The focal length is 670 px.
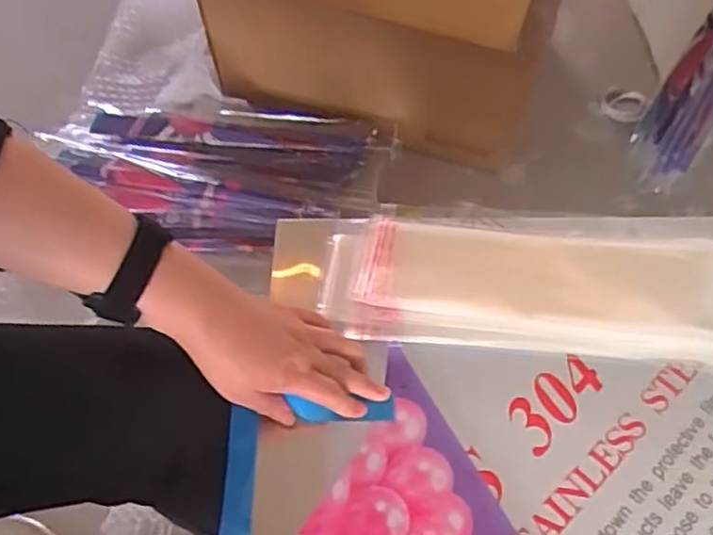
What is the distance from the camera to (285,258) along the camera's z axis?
663 millimetres

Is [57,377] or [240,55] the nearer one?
[57,377]

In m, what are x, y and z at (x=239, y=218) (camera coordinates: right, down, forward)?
(-0.199, -0.084, 1.158)

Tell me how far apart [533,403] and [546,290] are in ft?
0.32

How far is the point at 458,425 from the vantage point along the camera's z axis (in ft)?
1.75

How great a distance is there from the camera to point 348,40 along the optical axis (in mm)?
1074

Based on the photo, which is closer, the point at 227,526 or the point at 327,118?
the point at 227,526

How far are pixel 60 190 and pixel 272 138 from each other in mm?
828

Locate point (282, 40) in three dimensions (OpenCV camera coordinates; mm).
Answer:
(-122, -375, 1114)

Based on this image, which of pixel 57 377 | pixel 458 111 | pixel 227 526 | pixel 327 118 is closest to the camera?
pixel 227 526

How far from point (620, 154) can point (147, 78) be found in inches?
36.39

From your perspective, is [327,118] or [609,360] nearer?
[609,360]

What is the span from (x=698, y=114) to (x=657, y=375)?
0.68 m

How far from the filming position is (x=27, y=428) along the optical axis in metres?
0.55

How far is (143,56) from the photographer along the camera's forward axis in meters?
1.36

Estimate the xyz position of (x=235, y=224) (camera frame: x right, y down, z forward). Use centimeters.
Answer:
(-20.6, -7.3, 116.2)

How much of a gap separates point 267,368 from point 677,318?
0.34 meters

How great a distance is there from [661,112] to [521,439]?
0.82 metres

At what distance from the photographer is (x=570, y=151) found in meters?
1.27

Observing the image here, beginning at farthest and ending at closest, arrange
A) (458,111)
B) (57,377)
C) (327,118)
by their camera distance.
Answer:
(327,118) > (458,111) > (57,377)

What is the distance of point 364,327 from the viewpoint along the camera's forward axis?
0.58 meters

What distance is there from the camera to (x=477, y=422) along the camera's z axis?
537 mm

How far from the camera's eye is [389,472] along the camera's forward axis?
0.52 meters
